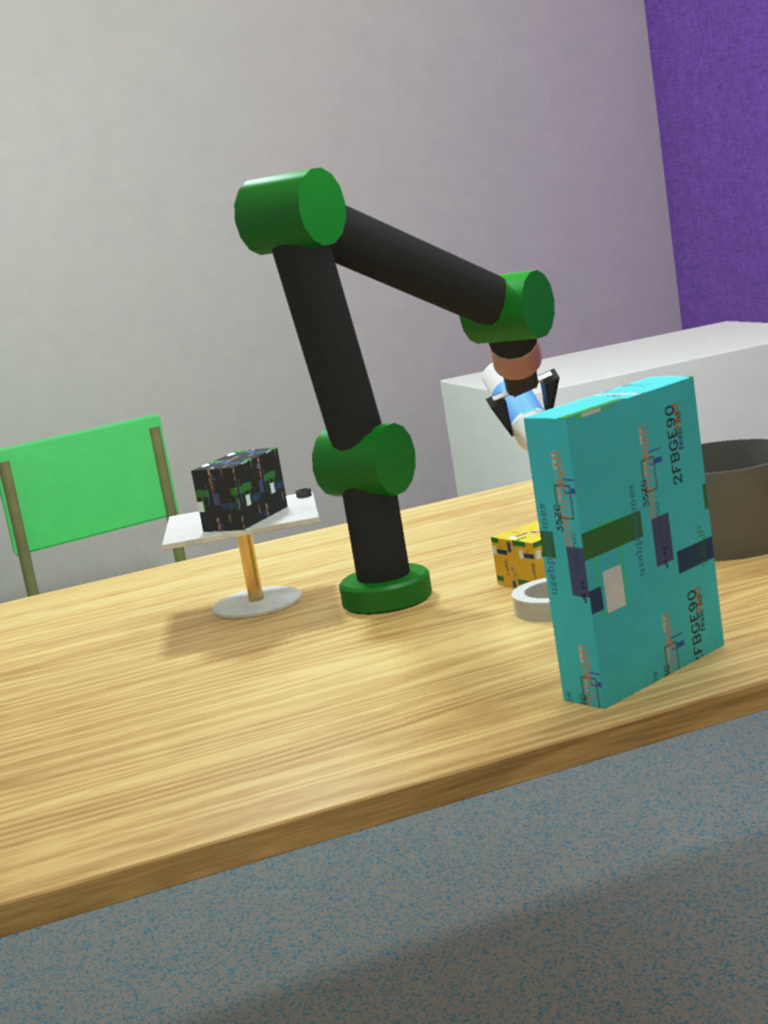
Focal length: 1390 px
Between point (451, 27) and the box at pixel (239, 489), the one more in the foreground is the box at pixel (239, 489).
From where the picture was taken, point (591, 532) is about 1.31 metres away.
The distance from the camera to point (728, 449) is 1.91 metres.
